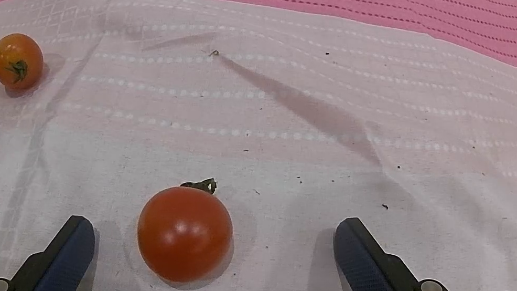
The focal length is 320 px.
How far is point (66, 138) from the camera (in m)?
0.13
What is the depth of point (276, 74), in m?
0.15
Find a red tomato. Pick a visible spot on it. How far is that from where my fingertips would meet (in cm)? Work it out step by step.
Where the fingertips would meet: at (216, 219), depth ≈ 12.9 cm
Red tomato: at (184, 235), depth ≈ 8.9 cm
Forward = object depth − fingertip depth = 8.9 − 12.9 = -4.0 cm
Right of the fingertips ≈ -1.0 cm
Down from the fingertips ≈ -0.7 cm
Total distance = √(forward² + right² + down²) = √((-4.0)² + (-1.0)² + (-0.7)²) = 4.2 cm
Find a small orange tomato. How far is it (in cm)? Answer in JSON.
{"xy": [18, 58], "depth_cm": 14.2}
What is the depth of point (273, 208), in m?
0.12
